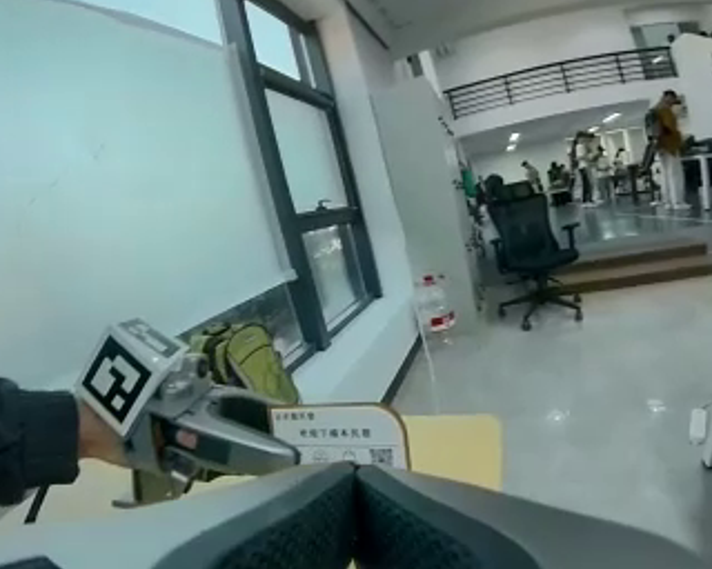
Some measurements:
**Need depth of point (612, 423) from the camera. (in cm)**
108.0 centimetres

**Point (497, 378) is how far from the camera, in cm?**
165.0 centimetres

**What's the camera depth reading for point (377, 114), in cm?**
220.9 centimetres

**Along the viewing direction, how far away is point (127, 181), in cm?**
97.9 centimetres

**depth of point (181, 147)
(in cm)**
118.7 centimetres

